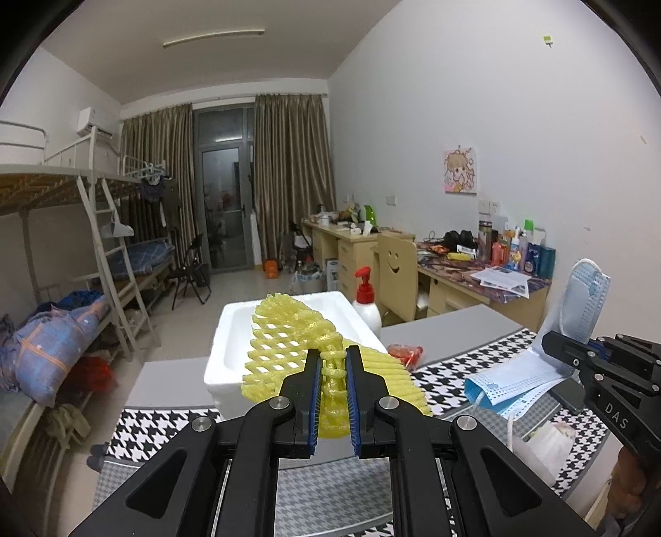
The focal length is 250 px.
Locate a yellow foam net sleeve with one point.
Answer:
(289, 339)

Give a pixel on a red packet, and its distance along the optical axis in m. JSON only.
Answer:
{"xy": [407, 353], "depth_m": 0.446}

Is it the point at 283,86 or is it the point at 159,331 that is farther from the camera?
the point at 283,86

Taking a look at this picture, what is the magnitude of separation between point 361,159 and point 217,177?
2143mm

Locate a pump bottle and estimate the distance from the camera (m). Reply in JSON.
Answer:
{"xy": [368, 310], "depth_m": 0.367}

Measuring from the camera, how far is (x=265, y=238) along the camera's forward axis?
3.57 meters

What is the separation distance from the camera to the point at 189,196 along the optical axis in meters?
3.06

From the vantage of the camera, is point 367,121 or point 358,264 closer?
point 358,264

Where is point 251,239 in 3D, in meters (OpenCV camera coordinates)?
(-1.221, -0.727, 3.689)

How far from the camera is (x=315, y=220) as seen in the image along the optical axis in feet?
9.85

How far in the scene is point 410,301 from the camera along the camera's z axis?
1208 mm

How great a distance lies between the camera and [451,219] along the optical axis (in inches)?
61.67

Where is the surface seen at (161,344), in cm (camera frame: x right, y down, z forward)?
(-146.9, 48.8, 179.9)

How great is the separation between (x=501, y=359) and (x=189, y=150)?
13.130 feet

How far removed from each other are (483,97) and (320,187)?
287.8 cm

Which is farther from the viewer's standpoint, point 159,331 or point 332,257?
point 332,257

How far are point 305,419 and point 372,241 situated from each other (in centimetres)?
189.3

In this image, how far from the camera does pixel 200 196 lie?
10.643ft

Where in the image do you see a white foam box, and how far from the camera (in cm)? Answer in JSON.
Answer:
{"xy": [231, 331], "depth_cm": 28.8}

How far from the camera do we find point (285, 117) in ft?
10.24

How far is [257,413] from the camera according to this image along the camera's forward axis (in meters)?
0.07
